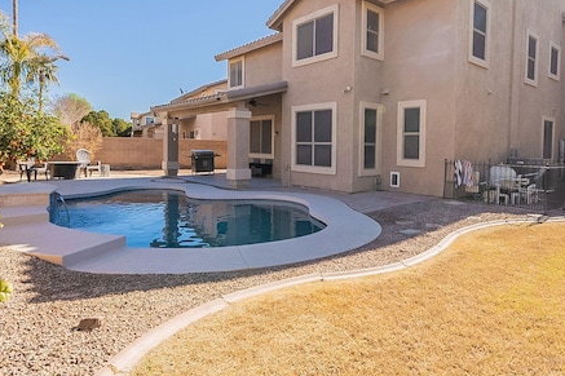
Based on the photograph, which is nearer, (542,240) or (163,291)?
(163,291)

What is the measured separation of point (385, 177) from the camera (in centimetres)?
1264

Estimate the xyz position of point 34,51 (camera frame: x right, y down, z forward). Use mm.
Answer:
(-12589, -7213, 19822)

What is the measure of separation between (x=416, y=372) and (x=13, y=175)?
20892mm

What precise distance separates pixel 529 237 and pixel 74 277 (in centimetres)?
786

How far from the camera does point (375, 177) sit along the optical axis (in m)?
12.7

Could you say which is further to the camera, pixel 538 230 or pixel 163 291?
pixel 538 230

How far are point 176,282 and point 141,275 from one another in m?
0.63

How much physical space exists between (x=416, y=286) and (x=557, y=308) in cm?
157

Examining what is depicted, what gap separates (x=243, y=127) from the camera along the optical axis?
14.1 metres

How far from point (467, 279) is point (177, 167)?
1708 cm

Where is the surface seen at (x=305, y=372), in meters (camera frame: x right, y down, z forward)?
(0.21, 1.45, 2.91)

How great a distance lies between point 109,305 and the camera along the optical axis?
4425 mm

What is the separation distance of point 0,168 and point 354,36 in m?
13.1

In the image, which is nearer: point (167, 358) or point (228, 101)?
point (167, 358)

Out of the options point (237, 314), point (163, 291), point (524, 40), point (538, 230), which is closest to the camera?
point (237, 314)

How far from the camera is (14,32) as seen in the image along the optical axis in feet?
67.6

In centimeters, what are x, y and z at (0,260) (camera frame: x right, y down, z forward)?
(-403, 101, 594)

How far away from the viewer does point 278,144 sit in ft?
57.5

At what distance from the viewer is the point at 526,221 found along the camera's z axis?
310 inches

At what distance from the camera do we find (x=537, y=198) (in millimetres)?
10504

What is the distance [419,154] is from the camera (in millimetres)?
11389

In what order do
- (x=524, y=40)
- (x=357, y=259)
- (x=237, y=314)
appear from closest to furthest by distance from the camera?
(x=237, y=314) → (x=357, y=259) → (x=524, y=40)
